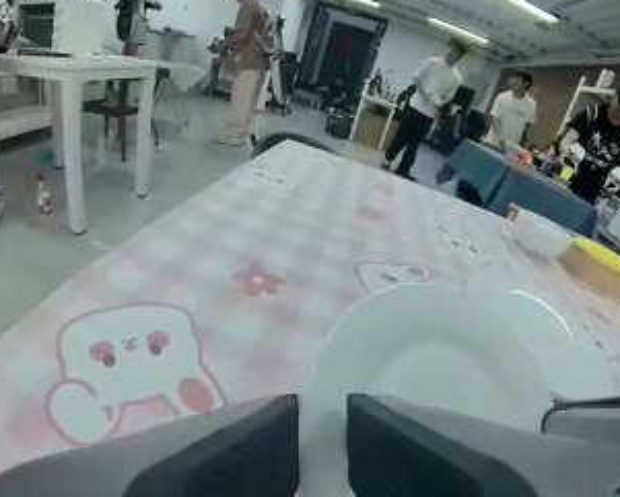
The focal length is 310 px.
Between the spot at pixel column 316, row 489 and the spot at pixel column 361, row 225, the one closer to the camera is the spot at pixel column 316, row 489.
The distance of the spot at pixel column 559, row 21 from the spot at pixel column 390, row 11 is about eleven feet.
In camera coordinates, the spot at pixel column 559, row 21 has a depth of eleven feet.
